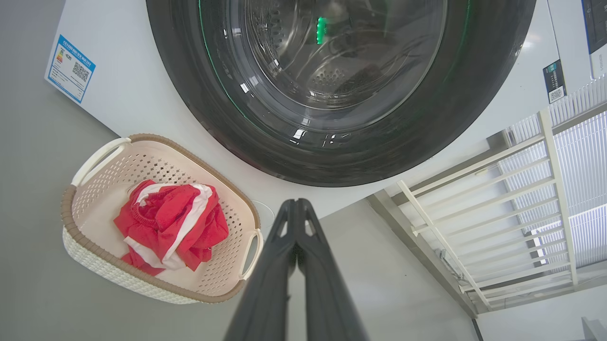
- far object the washing machine at (132,95) vs the basket at (80,241): The washing machine.
- farther-by pixel (387,327) vs pixel (76,292): 685 millimeters.
- greater camera distance (pixel (173,80), pixel (461,55)): Pixel (173,80).
- range to pixel (427,91): 337 millimeters.
- viewer distance to pixel (234,263): 456 millimeters.
